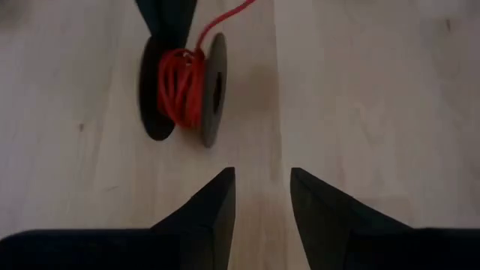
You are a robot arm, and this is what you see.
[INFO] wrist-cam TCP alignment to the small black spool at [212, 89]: Left by 1.1 inches, up by 1.3 inches.
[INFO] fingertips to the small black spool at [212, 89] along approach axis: 2.0 inches.
